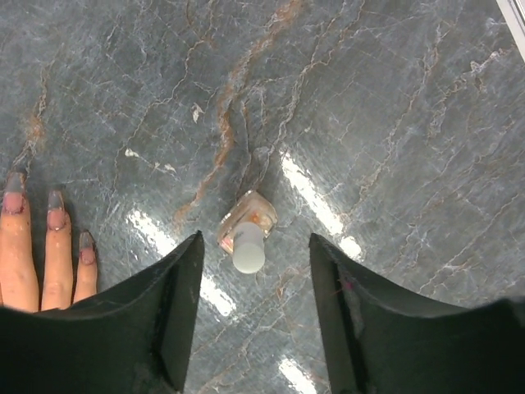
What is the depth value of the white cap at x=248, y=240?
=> Approximately 153 millimeters
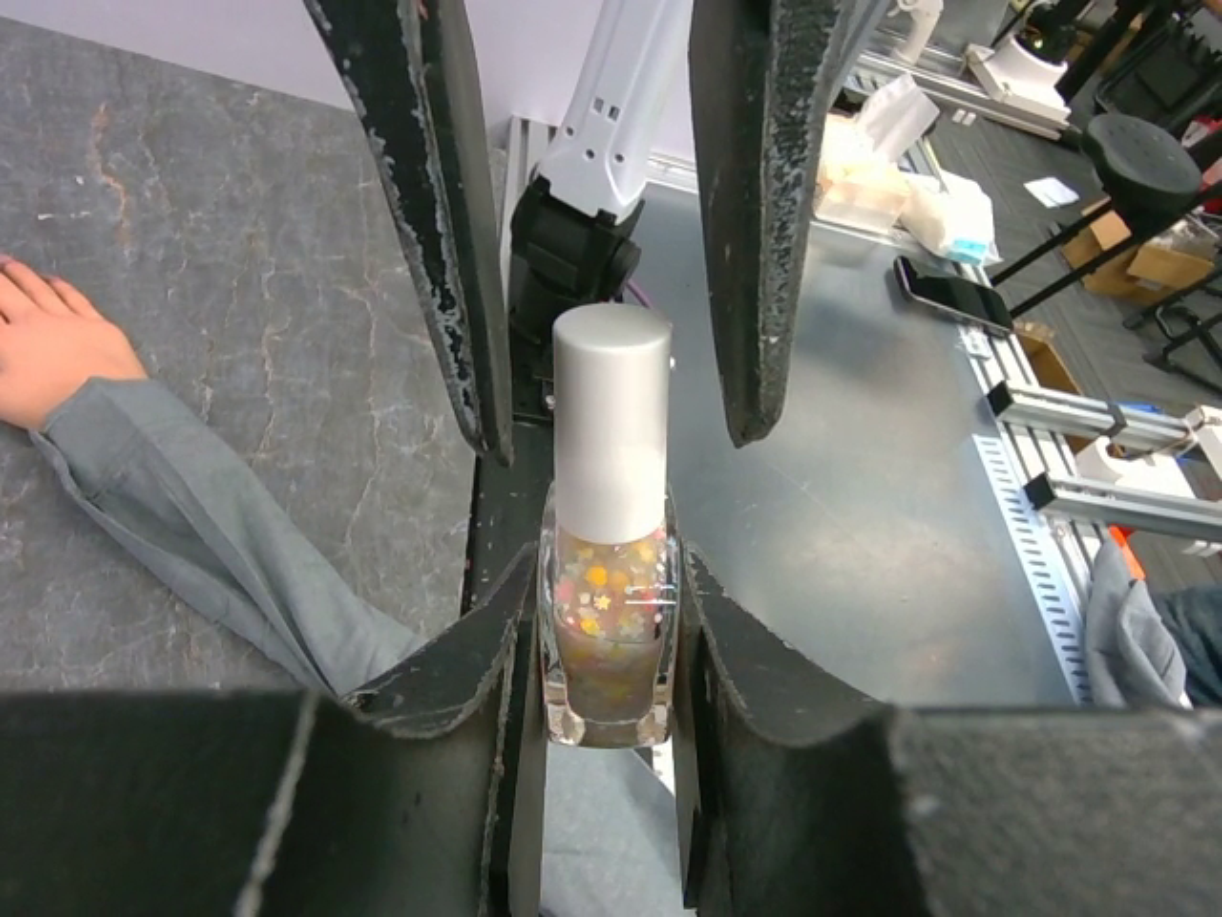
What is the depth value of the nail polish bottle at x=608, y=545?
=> Approximately 107 millimeters
